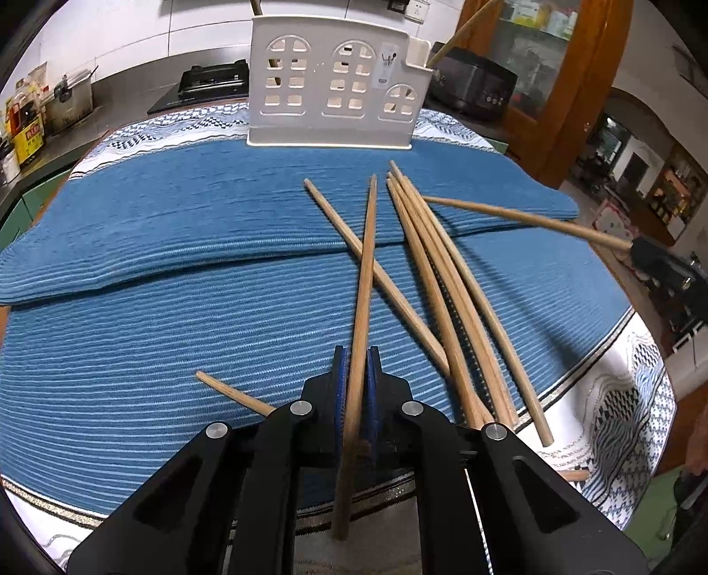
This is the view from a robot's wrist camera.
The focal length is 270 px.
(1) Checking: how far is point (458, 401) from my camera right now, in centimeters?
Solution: Point (458, 401) sits about 12.6 centimeters away.
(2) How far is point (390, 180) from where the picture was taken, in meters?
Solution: That's 0.226 meters.
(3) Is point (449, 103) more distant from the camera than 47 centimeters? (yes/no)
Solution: yes
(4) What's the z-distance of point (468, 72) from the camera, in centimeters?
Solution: 59.8 centimeters from the camera.
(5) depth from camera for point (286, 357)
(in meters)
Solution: Looks like 0.127 meters.
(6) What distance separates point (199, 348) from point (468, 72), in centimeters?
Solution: About 94.2 centimeters apart.
